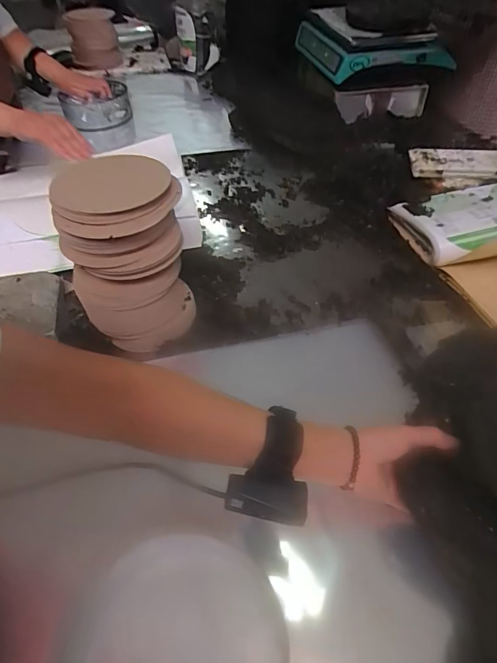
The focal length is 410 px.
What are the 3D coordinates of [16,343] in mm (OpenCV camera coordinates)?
(-157, 8, 278)

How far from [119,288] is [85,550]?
30.4cm

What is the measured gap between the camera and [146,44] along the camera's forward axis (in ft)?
4.832

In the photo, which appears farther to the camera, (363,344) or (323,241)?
(323,241)

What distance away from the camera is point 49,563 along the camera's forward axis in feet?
1.422

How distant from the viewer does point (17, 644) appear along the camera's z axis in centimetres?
39.5

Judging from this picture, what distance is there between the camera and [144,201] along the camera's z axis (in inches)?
18.09

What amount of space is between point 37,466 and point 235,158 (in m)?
0.786

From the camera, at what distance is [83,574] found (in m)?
0.435

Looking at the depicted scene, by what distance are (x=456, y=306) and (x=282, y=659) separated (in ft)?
1.741

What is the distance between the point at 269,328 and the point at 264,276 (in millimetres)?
110

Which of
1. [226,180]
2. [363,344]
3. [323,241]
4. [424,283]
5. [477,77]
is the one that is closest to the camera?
[363,344]

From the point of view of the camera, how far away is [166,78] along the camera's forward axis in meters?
1.246

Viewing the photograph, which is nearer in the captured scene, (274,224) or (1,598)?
(1,598)

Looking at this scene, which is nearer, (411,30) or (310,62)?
(411,30)

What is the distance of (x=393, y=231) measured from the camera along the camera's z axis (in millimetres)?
782

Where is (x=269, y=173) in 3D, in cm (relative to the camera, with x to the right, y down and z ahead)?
(4.8, -35.9, 93.6)

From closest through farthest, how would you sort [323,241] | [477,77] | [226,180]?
[323,241] → [226,180] → [477,77]

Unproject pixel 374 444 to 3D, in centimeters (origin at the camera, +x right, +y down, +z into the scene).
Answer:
(12.2, 11.0, 40.0)

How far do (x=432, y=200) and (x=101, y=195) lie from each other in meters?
0.594

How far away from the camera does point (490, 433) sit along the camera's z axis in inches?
14.57

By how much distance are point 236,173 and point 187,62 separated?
0.569 metres

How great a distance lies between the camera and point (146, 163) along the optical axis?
51.7 cm
